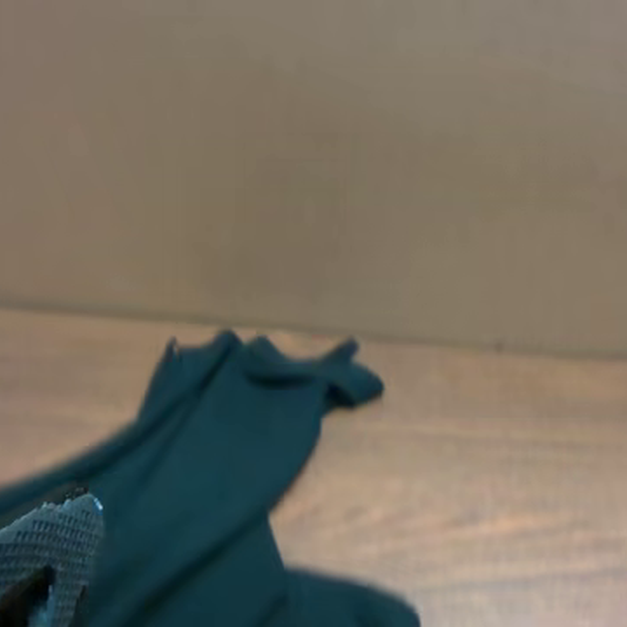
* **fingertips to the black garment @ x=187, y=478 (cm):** 34.4
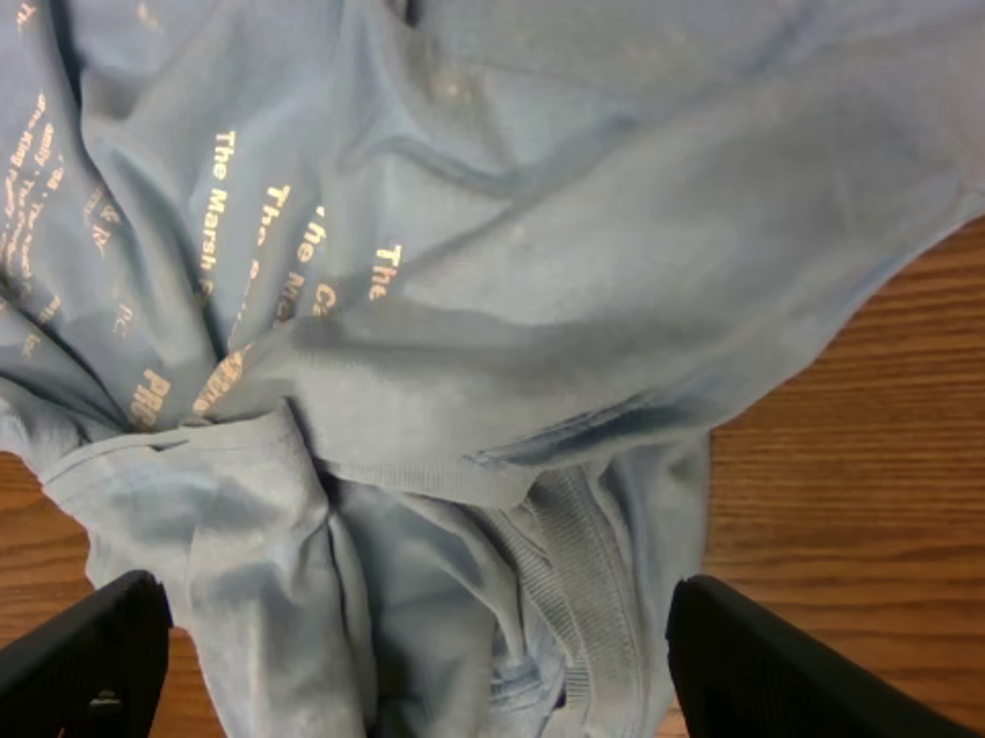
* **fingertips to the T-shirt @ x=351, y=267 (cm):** 15.6
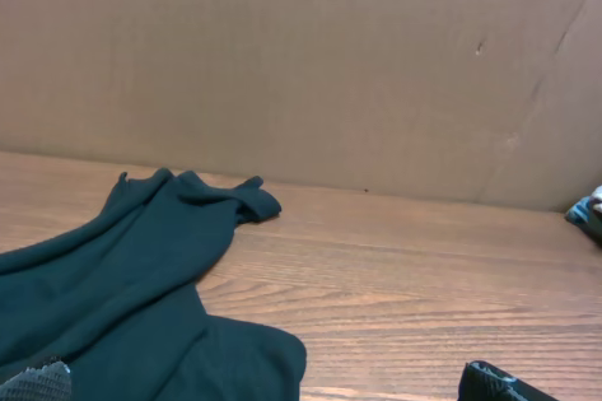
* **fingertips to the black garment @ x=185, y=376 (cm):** 21.1
